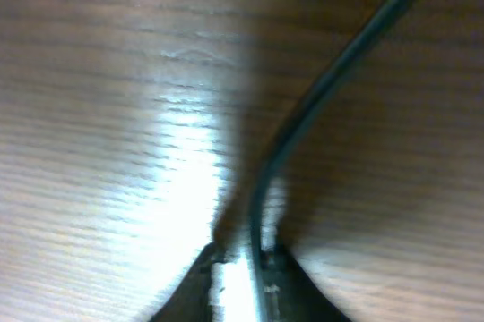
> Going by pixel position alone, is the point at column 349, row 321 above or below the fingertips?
The point at column 349, row 321 appears below the fingertips in the picture.
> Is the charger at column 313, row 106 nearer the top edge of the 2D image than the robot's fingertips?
Yes.
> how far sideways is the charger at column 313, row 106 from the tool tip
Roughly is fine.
About 2 centimeters to the right.
